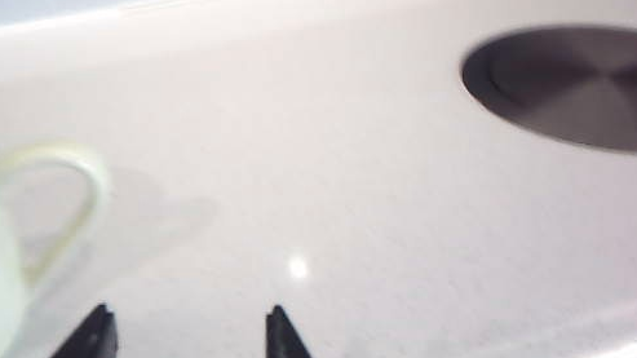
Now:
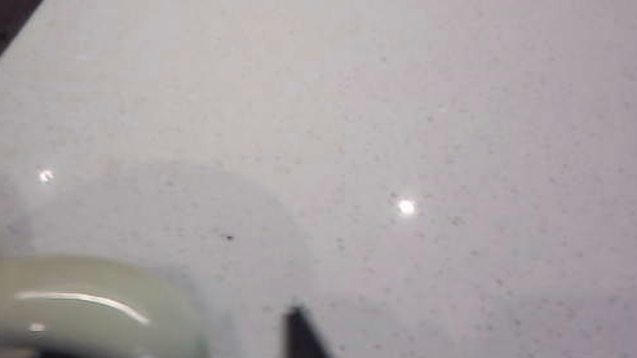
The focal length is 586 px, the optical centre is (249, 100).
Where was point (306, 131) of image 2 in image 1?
[148, 139]
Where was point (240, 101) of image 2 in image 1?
[103, 134]
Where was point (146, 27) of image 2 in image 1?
[25, 111]
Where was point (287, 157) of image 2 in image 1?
[139, 154]
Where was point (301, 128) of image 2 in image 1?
[145, 138]
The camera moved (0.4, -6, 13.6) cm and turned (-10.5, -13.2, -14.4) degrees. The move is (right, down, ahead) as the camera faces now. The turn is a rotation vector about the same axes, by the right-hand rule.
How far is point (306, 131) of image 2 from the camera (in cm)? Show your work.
Same point in image 1: (148, 139)
Lens distortion: small
Corrected for the turn = (148, 139) rotated by (10.5, 13.2, 14.4) degrees = (290, 23)
Disparity in y = 23 − 131 = -108 px
Pixels from centre = 23 − 100 = -77 px
Depth = (focal length × move down − pixels from centre × move ahead) ÷ disparity = (586 × (-6) − (-77) × 13.6) ÷ (-108) = (-3516 − (-1047.2)) ÷ (-108) = -2468.8 ÷ (-108) = 22.9 cm
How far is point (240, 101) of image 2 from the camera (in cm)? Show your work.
Same point in image 1: (103, 134)
Lens distortion: small
Corrected for the turn = (103, 134) rotated by (10.5, 13.2, 14.4) degrees = (249, 7)
Disparity in y = 7 − 101 = -94 px
Pixels from centre = 7 − 100 = -93 px
Depth = (focal length × move down − pixels from centre × move ahead) ÷ disparity = (586 × (-6) − (-93) × 13.6) ÷ (-94) = (-3516 − (-1264.8)) ÷ (-94) = -2251.2 ÷ (-94) = 23.9 cm
